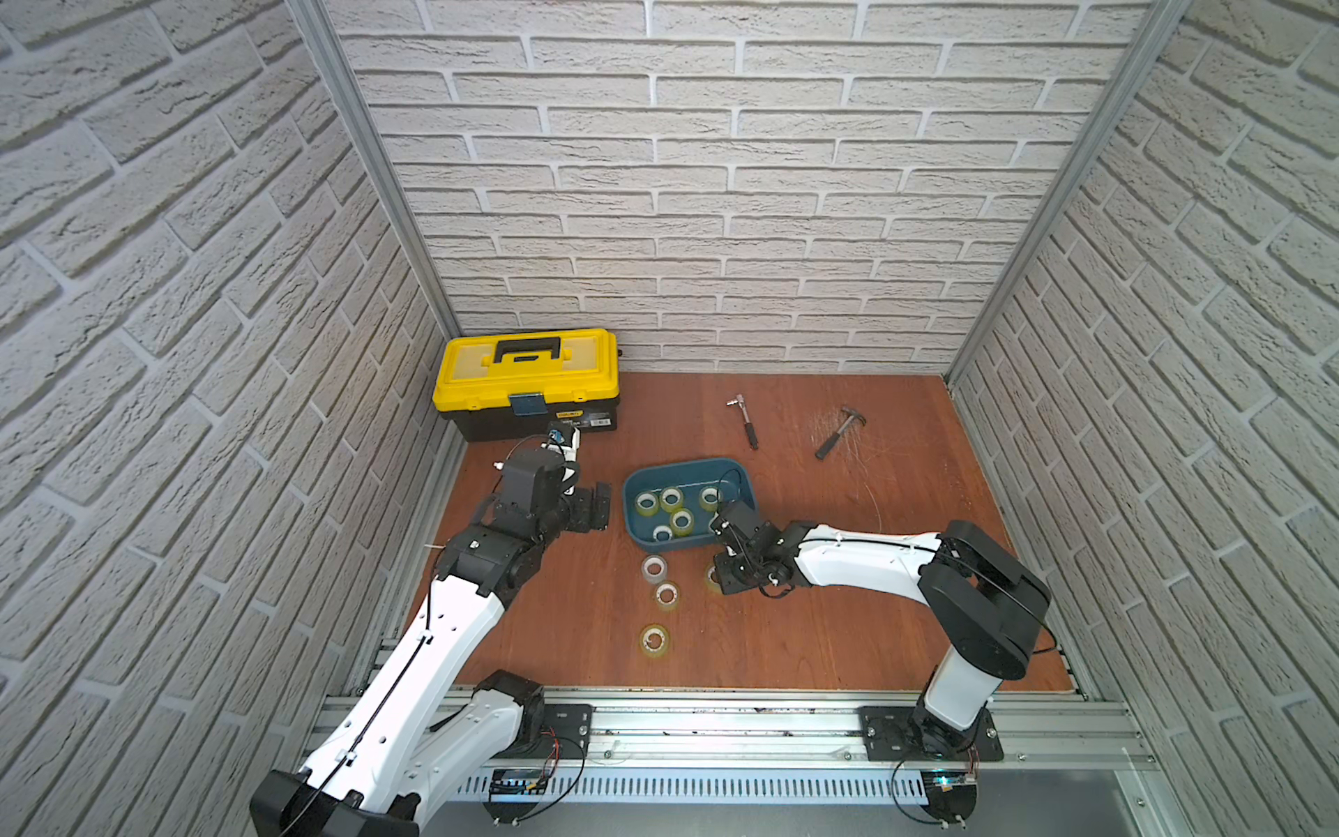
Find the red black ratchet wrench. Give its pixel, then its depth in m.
(753, 441), 1.100 m
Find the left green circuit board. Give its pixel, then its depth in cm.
(520, 780), 74.0 cm
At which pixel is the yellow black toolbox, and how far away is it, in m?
(490, 386), 0.990 m
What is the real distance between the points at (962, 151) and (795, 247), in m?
0.318
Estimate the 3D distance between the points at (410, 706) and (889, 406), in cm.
107.1
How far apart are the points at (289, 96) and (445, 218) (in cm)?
29.1
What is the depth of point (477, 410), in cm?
98.8
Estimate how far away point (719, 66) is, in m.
0.769
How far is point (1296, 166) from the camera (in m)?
0.553
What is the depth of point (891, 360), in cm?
124.2
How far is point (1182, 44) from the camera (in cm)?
69.8
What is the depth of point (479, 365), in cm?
100.4
